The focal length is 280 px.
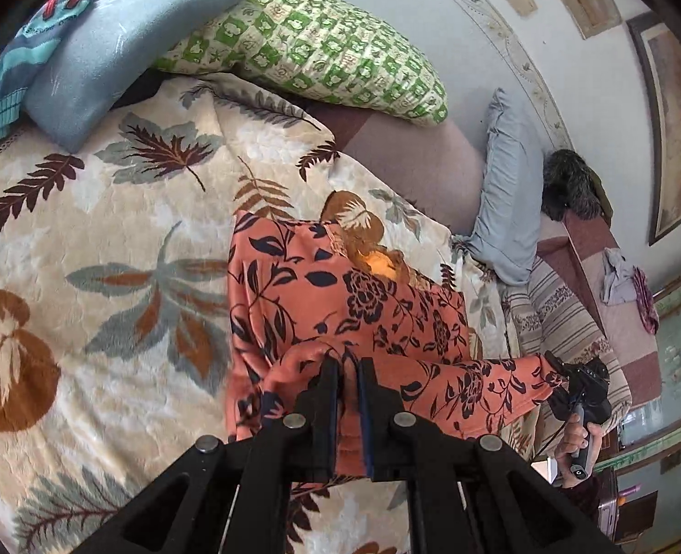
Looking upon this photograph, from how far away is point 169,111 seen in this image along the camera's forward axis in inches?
11.05

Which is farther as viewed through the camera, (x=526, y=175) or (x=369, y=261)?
(x=526, y=175)

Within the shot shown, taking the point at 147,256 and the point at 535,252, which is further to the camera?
the point at 535,252

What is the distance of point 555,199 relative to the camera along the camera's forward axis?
86.5 centimetres

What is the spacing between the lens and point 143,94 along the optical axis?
0.836 ft

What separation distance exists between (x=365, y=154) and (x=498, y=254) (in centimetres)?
44.0

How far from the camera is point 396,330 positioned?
1.156ft

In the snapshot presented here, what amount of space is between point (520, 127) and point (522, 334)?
0.674 metres

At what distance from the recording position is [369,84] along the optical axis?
16.13 inches

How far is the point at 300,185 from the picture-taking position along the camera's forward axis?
401 millimetres

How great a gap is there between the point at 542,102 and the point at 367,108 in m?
0.763

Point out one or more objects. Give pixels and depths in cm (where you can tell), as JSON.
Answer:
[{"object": "plush leaf-patterned blanket", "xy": [115, 263], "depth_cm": 18.3}, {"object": "green checked pillow", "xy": [316, 47]}, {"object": "pale blue pillow", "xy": [509, 199], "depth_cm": 65.7}, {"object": "leaf-print blanket", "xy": [93, 235]}, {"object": "orange floral garment", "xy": [326, 300], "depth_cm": 28.2}]

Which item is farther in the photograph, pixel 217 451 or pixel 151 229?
pixel 151 229

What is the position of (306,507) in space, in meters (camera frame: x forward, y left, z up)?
(0.187, 0.031, -0.204)

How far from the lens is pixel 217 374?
0.655 ft

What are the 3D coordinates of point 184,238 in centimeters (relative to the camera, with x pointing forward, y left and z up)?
(23.7, 14.9, 3.8)

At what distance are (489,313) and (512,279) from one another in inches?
7.62

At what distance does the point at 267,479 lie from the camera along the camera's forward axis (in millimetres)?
53
